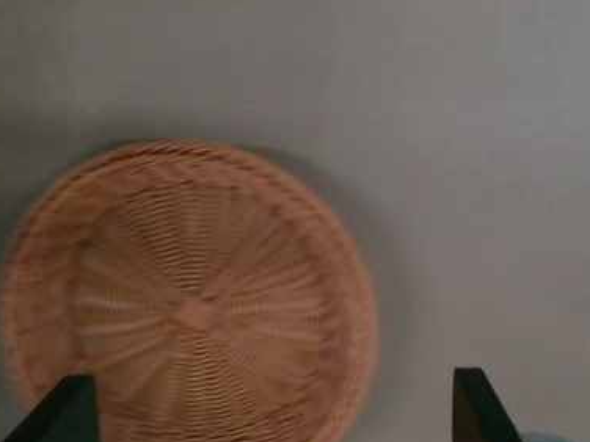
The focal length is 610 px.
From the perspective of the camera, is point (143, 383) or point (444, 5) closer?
point (444, 5)

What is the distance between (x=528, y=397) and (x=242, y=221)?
11.28 inches

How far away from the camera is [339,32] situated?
18.56 inches

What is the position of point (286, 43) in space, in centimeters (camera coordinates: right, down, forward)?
(-0.7, -14.2, 47.9)

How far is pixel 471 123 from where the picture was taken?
0.474 meters

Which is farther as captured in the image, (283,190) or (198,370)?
(198,370)

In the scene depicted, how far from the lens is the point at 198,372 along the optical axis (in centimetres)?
53.9

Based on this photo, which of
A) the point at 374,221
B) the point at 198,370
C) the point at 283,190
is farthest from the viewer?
the point at 198,370

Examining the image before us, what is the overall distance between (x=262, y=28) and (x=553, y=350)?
1.183 feet

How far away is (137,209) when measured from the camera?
20.19 inches

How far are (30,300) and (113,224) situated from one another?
8.5cm

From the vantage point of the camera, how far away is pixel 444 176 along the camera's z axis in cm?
48.6

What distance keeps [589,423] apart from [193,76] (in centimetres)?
44.7

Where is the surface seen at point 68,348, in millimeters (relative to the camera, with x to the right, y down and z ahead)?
(-188, 106, 541)

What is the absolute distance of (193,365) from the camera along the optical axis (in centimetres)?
53.9

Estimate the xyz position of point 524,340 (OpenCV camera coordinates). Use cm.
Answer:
(19.5, 10.2, 50.7)

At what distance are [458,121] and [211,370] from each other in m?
0.295

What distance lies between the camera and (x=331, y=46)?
1.558ft

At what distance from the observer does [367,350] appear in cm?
47.1

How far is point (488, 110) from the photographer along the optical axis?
0.470m

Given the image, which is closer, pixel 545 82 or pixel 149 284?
pixel 545 82

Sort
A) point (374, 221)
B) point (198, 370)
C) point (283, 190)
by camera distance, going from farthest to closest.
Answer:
point (198, 370) → point (374, 221) → point (283, 190)

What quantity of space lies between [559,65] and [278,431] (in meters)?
0.379
